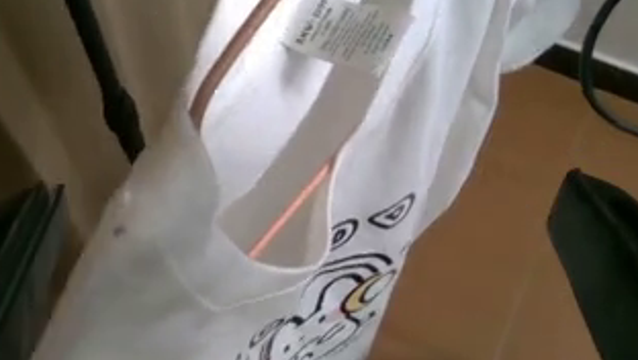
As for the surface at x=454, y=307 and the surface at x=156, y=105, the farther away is the surface at x=454, y=307.
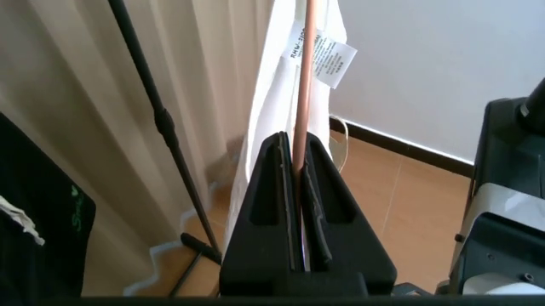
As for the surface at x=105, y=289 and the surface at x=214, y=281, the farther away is the surface at x=214, y=281.
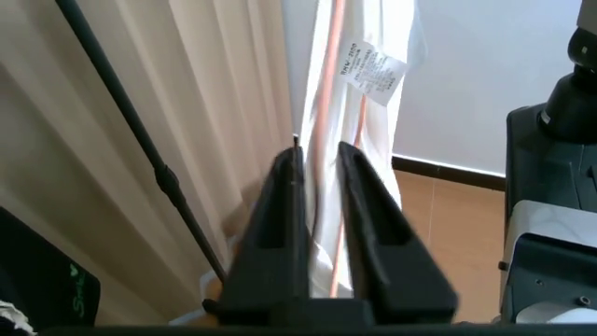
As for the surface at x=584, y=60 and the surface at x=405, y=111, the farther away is the surface at x=405, y=111.
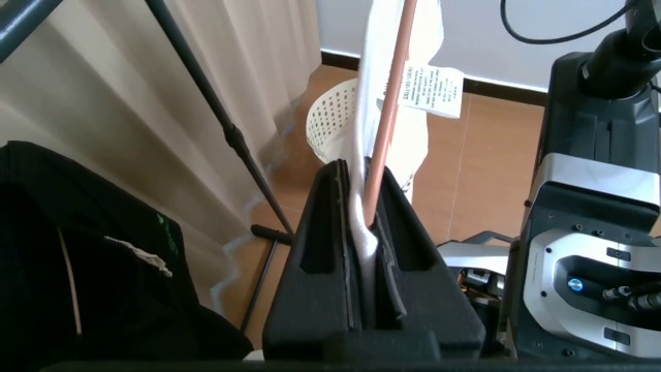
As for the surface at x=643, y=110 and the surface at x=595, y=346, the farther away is the surface at x=643, y=110.
